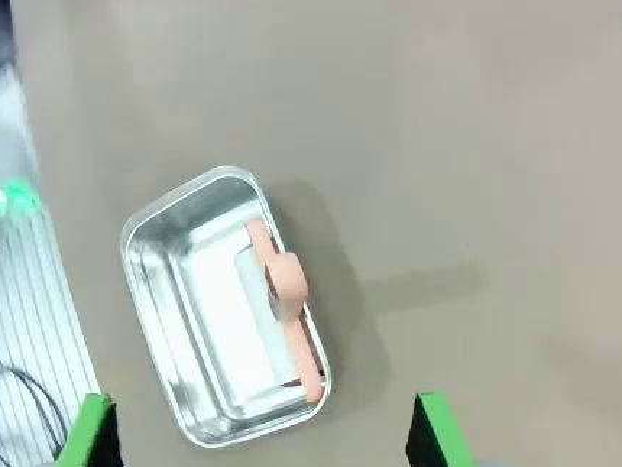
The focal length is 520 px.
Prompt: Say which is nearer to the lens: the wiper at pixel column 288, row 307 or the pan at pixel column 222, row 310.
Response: The wiper is closer to the camera.

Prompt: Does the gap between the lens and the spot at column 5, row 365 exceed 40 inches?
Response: No

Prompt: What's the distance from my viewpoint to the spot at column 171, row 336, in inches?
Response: About 15.8 inches from the camera.

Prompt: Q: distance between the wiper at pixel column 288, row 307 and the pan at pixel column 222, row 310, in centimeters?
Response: Just about 10.7 centimeters.

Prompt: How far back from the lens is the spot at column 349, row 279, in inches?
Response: Depth: 15.4 inches.

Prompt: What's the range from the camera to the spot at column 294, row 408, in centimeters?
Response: It's about 37.6 centimeters away.

